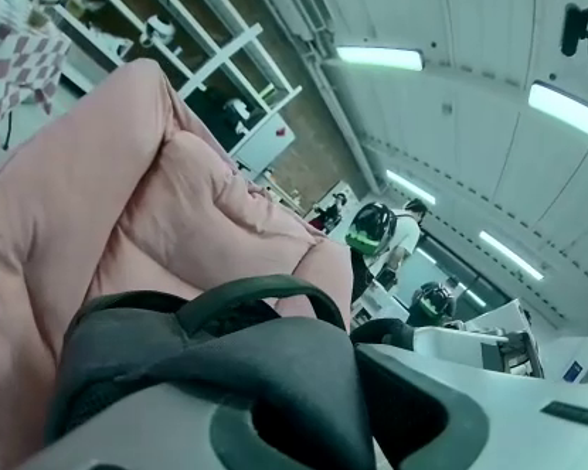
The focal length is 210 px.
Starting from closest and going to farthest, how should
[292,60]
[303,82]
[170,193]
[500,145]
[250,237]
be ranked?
[170,193] < [250,237] < [500,145] < [292,60] < [303,82]

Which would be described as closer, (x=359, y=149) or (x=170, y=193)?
(x=170, y=193)

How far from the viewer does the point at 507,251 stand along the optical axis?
2238mm

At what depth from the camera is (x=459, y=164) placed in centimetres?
245.1

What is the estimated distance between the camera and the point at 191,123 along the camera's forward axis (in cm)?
35.3

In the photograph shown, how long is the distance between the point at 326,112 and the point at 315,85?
22.89 inches

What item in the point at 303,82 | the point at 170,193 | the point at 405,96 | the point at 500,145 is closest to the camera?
the point at 170,193

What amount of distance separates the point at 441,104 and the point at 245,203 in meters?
2.81

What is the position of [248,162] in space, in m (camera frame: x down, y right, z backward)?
(-1.049, -0.673, -3.081)

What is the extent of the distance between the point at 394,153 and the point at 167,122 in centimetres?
424.9

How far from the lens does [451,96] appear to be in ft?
5.69

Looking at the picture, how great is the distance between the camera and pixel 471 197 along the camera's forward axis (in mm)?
2619

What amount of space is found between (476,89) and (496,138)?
27.40 inches

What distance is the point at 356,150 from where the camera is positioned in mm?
4410

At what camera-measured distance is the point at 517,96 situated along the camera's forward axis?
0.98 metres

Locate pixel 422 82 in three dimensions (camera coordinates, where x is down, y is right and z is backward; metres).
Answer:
(-1.848, 1.426, -1.930)

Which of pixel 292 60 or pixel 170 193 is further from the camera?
pixel 292 60

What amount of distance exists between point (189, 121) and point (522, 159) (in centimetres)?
283.5

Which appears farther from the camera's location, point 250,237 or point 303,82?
point 303,82

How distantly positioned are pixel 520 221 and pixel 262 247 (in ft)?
11.78

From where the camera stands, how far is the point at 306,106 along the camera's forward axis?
3576 mm

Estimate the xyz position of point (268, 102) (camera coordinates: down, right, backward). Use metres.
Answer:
(-2.012, -0.452, -3.050)

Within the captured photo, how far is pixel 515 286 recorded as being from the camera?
9.675 ft
